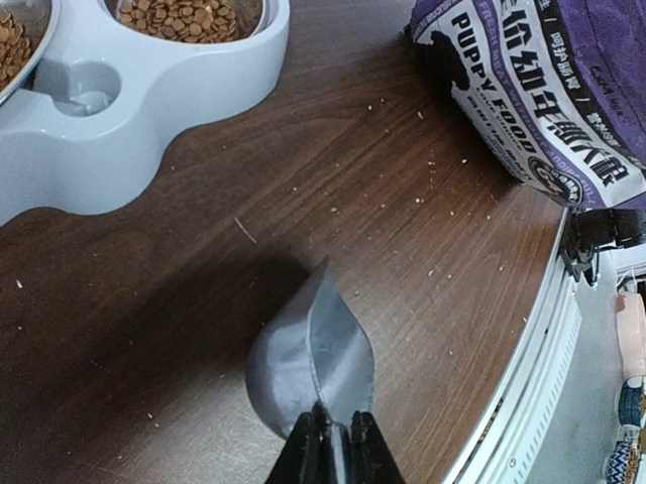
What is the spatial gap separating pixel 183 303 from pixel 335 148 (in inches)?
5.98

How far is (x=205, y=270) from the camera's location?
0.572 feet

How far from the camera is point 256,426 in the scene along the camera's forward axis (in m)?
0.166

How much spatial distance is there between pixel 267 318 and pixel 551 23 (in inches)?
10.04

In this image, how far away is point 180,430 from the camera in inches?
5.72

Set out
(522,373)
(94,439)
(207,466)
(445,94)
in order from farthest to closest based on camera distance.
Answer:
(445,94) > (522,373) > (207,466) > (94,439)

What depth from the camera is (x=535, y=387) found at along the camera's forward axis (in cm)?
31.1

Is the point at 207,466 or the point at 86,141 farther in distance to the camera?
the point at 207,466

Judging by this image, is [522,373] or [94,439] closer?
[94,439]

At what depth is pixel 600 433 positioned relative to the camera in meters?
0.410

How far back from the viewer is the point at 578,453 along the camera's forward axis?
0.352 meters

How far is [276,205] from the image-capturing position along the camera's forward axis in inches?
8.11

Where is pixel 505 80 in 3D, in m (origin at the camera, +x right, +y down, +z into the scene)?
(0.136, -0.135, 0.219)

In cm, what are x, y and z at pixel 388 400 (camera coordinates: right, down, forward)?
(3.8, 10.0, 21.3)

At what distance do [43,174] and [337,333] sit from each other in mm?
149

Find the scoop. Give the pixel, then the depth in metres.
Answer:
(310, 369), 0.099 metres

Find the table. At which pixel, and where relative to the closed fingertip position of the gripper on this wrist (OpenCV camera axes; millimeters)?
(404,253), offset (53, -52, 159)

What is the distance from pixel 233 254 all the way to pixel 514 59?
0.236m

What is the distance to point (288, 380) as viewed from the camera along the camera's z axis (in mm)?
101

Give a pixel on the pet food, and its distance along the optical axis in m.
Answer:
[187,17], 0.176 m
